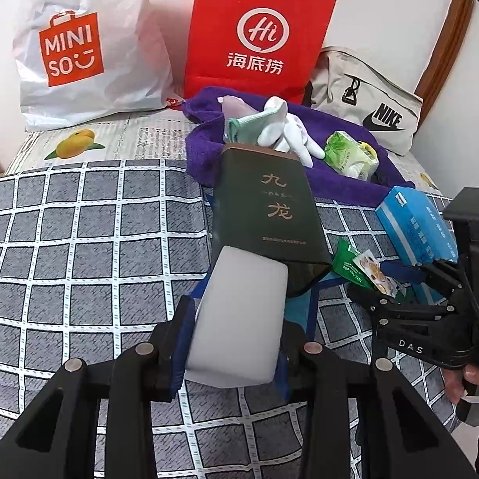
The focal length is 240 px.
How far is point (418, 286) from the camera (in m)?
0.22
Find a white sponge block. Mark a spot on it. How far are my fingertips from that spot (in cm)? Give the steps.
Where the fingertips would meet: pixel (227, 304), depth ≈ 13.1 cm
White sponge block: pixel (239, 318), depth ≈ 9.3 cm
Forward = object depth − fingertip depth = 9.3 − 13.1 = -3.8 cm
Right of the fingertips ≈ 0.5 cm
Down from the fingertips ≈ -0.4 cm
Straight-line distance = √(forward² + right² + down²) = √((-3.8)² + 0.5² + (-0.4)²) = 3.9 cm
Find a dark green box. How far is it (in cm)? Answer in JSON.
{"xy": [266, 204], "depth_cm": 16.8}
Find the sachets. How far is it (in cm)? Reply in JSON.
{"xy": [368, 271], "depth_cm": 22.3}
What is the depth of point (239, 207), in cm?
16.3
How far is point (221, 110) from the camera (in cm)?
28.9
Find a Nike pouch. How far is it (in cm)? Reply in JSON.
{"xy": [368, 99], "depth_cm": 36.7}
